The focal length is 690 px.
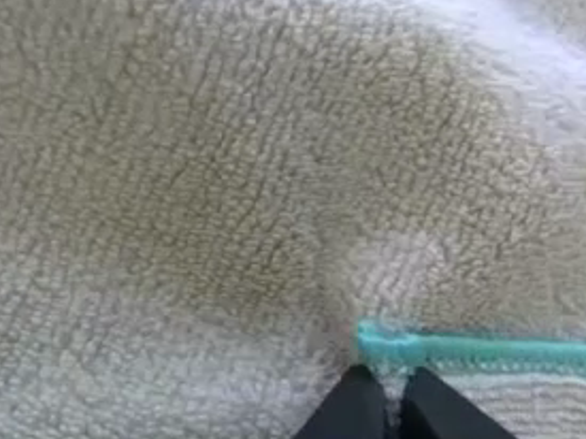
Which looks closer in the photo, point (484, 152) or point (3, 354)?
point (3, 354)

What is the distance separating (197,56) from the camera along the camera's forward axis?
0.101 m

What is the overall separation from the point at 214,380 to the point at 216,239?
21 mm

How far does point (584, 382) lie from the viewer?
12.2cm

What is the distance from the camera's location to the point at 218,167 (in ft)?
0.339

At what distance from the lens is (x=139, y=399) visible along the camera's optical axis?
0.319ft

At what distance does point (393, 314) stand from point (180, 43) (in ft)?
0.170

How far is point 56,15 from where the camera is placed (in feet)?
0.314

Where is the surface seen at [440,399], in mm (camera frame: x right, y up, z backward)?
(19, -23, -86)

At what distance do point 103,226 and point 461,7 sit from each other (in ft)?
0.232

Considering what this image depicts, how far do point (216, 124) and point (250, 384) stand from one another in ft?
0.127

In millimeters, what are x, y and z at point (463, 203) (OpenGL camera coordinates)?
(28, 3, -114)

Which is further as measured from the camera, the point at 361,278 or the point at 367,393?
the point at 361,278

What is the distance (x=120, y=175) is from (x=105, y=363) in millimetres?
27

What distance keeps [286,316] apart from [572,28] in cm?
7.9

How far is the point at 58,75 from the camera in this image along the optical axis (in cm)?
9.7

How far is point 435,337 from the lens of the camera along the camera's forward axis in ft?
0.366

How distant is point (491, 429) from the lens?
0.077 metres

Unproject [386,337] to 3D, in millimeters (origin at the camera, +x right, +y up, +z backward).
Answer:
(15, -19, -108)

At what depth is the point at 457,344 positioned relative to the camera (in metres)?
0.113
